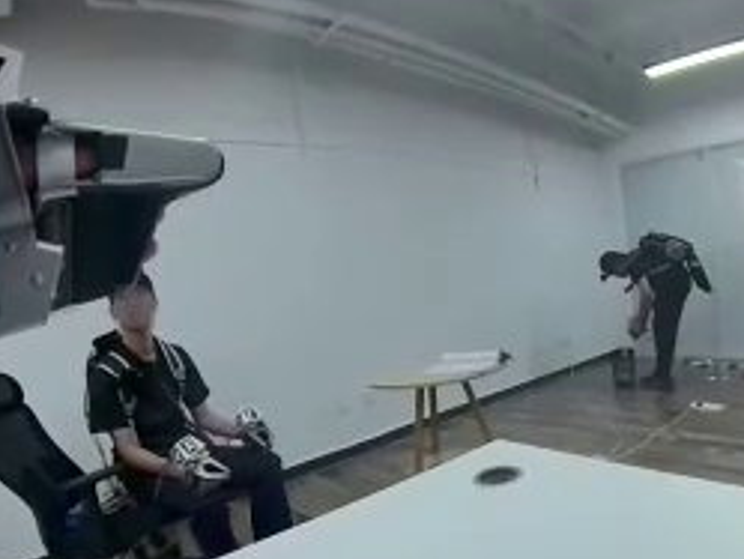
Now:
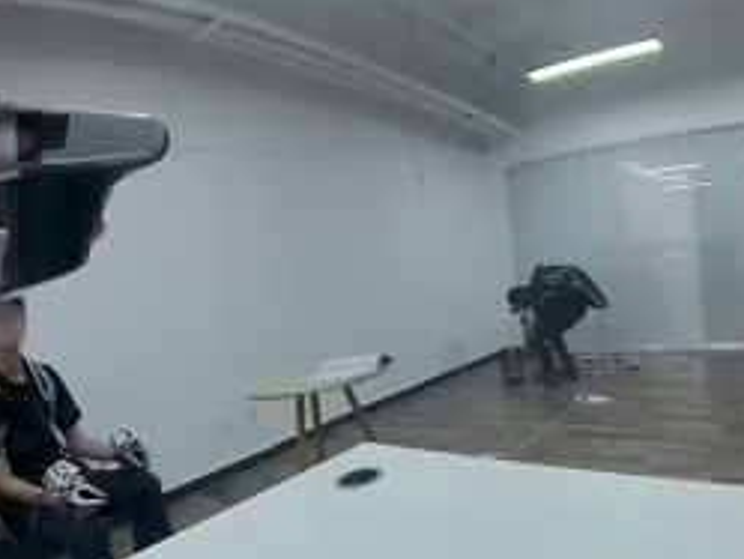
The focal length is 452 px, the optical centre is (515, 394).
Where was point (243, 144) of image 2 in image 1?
[365, 144]
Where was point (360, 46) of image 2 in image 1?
[475, 47]
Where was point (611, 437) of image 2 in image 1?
[725, 448]
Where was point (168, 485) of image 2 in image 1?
[289, 463]
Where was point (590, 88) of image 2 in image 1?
[706, 84]
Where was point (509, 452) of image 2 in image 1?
[619, 456]
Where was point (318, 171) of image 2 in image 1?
[436, 170]
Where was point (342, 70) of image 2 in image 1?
[459, 70]
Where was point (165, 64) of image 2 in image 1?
[289, 67]
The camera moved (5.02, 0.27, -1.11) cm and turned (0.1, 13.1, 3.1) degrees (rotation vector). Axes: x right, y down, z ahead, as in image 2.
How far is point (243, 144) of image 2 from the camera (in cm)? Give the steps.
Match in image 1: (365, 144)
Lens distortion: too large to triangulate
Estimated depth ≈ 233.7 cm
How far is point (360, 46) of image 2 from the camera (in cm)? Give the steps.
Match in image 1: (475, 47)
Lens distortion: too large to triangulate
Estimated depth ≈ 284.2 cm
